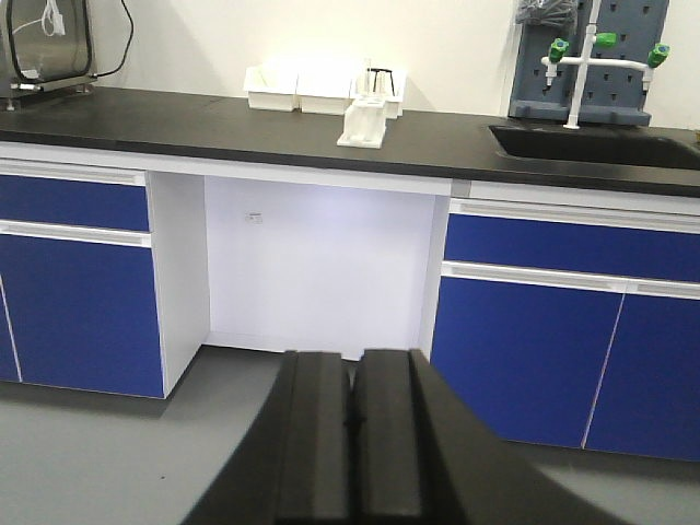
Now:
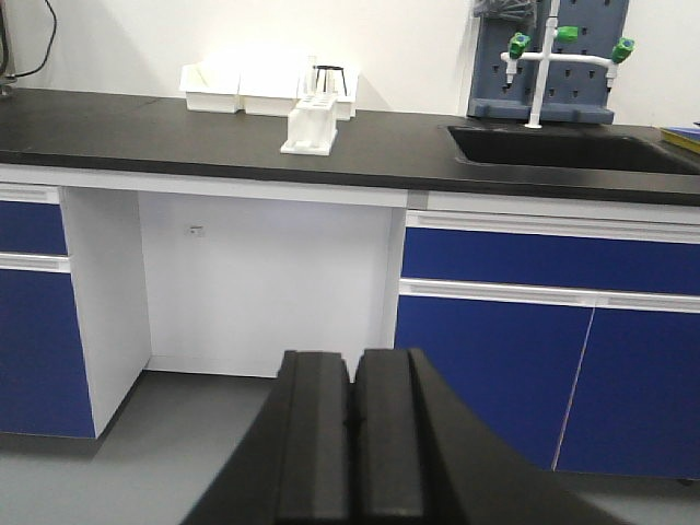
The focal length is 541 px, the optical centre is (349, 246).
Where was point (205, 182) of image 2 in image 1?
[272, 169]
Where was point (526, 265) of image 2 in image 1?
[560, 251]
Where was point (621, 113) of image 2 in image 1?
[658, 115]
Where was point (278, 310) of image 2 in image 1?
[325, 293]
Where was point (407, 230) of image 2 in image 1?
[450, 216]
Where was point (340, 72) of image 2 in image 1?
[389, 75]
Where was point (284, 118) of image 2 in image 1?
[338, 116]
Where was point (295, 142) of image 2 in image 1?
[350, 136]
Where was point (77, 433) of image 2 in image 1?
[149, 393]
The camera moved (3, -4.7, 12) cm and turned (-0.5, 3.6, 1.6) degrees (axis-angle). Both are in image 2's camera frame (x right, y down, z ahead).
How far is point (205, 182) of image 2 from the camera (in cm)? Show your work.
Match in image 1: (272, 169)
Lens distortion: small
Without the rotation = (272, 169) rotated by (0.5, -3.6, -1.6) degrees = (235, 166)
Parallax in x = 235 - 205 = 30 px
Pixels from centre = 235 - 349 = -114 px
Depth = (focal length * move right - pixels from centre * move ahead) / parallax = (541 * 3 - (-114) * 12) / 30 = (1623 - (-1368)) / 30 = 2991 / 30 = 99.7 cm
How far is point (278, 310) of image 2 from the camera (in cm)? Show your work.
Match in image 1: (325, 293)
Lens distortion: small
Without the rotation = (325, 293) rotated by (0.5, -3.6, -1.6) degrees = (292, 290)
Parallax in y = 290 - 310 = -20 px
Pixels from centre = 290 - 246 = 44 px
Depth = (focal length * move down - pixels from centre * move ahead) / parallax = (541 * (-4.7) - 44 * 12) / (-20) = (-2542.7 - 528) / (-20) = -3070.7 / (-20) = 153.5 cm
